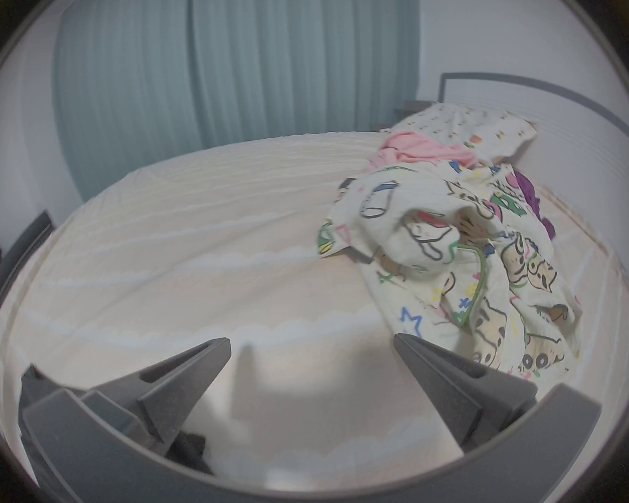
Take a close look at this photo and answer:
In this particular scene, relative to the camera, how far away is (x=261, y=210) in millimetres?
234

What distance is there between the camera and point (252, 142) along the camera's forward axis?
789 millimetres

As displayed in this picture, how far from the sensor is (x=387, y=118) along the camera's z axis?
1169mm

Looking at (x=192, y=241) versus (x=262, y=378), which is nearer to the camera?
(x=262, y=378)

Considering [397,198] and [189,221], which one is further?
[189,221]

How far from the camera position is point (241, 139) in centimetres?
109.6

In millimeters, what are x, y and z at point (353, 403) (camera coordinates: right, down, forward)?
(22, 83, 79)

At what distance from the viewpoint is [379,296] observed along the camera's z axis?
4.97 inches

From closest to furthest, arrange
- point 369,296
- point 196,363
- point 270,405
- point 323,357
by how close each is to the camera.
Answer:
1. point 196,363
2. point 270,405
3. point 323,357
4. point 369,296

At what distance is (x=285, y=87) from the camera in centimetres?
91.0

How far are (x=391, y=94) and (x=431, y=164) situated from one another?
143.1cm

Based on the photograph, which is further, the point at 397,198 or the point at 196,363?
the point at 397,198

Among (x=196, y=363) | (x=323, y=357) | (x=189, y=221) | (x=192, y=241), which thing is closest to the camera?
(x=196, y=363)

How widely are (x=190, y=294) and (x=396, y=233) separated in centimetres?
16.7

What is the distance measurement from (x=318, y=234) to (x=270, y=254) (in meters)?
0.05

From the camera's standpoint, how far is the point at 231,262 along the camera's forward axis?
0.523 feet

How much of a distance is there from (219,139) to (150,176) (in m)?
0.72

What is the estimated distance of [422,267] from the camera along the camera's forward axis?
0.11m

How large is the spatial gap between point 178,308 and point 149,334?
3.3 cm

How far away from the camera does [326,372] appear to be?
0.09 meters

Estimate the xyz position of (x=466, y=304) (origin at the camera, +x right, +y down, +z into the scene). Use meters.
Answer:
(0.101, 0.035, 0.095)

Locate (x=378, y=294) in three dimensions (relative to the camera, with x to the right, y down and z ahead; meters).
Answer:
(0.048, 0.032, 0.128)

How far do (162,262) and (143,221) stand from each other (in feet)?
0.57
